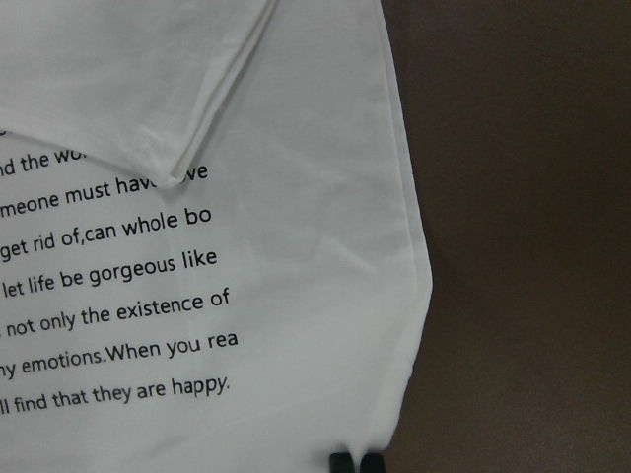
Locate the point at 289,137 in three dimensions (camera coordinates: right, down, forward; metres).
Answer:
(-0.014, -0.050, 0.233)

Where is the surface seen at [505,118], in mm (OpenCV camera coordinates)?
(90, -56, 219)

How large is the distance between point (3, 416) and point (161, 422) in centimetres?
10.0

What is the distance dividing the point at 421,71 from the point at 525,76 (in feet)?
0.160

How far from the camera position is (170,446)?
0.839 ft

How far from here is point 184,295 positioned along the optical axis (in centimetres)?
24.7

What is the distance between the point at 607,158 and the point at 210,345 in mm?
219

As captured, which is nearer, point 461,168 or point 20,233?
point 461,168

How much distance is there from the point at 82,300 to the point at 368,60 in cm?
20.2

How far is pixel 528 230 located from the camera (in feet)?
0.724

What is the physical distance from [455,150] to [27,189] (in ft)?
0.768

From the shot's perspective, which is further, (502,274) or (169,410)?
(169,410)

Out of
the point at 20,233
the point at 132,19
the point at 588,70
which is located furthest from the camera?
the point at 20,233

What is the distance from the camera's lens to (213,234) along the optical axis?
0.243 meters

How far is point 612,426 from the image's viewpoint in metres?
0.222

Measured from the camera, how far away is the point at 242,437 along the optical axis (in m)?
0.242

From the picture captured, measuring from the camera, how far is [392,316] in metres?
0.231

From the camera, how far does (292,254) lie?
237 mm

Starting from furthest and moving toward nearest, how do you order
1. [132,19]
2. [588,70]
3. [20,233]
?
[20,233]
[132,19]
[588,70]

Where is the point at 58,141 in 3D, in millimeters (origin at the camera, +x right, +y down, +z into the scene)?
(-142, -52, 251)

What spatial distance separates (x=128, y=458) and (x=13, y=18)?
25.4 cm

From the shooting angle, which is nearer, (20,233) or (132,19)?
(132,19)

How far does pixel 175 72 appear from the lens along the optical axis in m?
0.238
